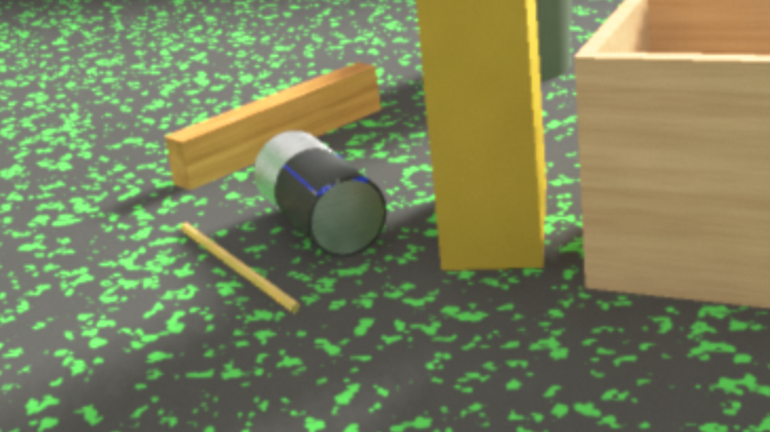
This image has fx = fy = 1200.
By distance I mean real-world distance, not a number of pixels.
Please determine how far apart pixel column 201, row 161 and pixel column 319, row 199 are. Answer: ~89 millimeters
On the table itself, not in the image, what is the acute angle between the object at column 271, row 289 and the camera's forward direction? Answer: ~31 degrees
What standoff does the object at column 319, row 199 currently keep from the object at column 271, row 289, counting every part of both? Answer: ~19 millimeters
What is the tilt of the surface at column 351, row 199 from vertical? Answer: ~0 degrees
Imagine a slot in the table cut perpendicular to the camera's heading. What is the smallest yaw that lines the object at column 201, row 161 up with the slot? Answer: ~45 degrees
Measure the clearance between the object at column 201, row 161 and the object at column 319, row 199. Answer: ~38 millimeters
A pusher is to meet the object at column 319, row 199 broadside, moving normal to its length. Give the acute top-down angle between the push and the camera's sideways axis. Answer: ~22 degrees
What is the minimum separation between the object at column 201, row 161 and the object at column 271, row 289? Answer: ~35 millimeters
